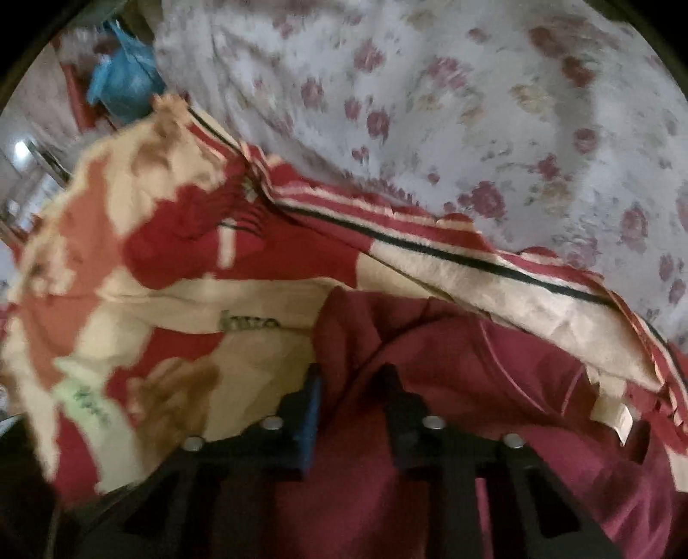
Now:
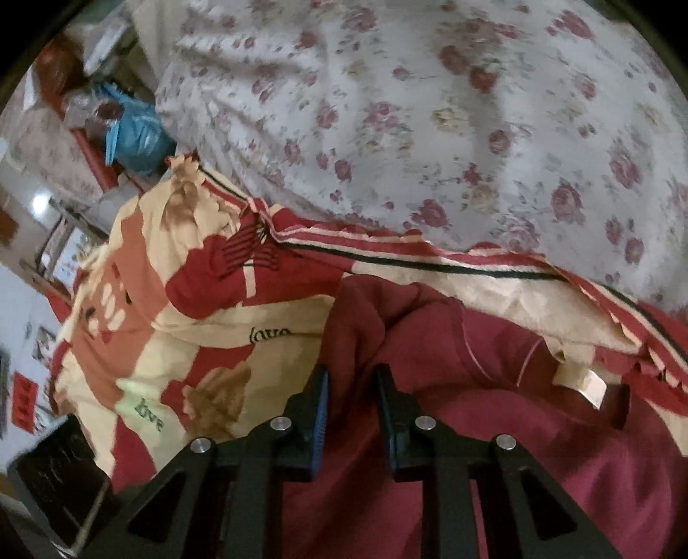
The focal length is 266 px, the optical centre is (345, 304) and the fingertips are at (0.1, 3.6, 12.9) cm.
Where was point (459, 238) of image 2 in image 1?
[512, 237]
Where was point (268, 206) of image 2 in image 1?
[265, 155]
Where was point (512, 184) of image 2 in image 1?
[590, 191]
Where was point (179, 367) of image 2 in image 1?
[128, 351]
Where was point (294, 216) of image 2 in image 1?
[295, 173]
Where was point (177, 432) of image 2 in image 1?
[125, 434]
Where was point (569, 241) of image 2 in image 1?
[626, 268]
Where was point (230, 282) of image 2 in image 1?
[201, 246]
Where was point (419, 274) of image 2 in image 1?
[459, 271]
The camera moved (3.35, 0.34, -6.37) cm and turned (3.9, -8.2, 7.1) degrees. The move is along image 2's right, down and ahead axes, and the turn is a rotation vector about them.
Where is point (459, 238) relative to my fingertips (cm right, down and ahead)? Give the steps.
Match in image 1: (512, 237)
Lens distortion: too large to triangulate
Estimated depth ~ 19.7 cm
Right of the camera ~ 9.3 cm
Down from the camera ~ -5.3 cm
Offset = (right, down, depth) - fingertips = (9.3, -5.3, 19.7) - (0.1, 3.6, 12.9) = (9.2, -8.9, 6.8) cm
Is that point where the fingertips would close? no
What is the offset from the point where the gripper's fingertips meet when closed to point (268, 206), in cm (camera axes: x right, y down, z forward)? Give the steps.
Match in image 1: (265, 155)
Lens distortion: too large to triangulate
Estimated depth ~ 31.0 cm
Right of the camera ~ -9.8 cm
Down from the camera ~ -12.5 cm
Offset = (right, down, depth) - fingertips = (-9.8, -12.5, 31.0) - (0.1, 3.6, 12.9) = (-9.9, -16.1, 18.1) cm
Is that point where the fingertips would close? no
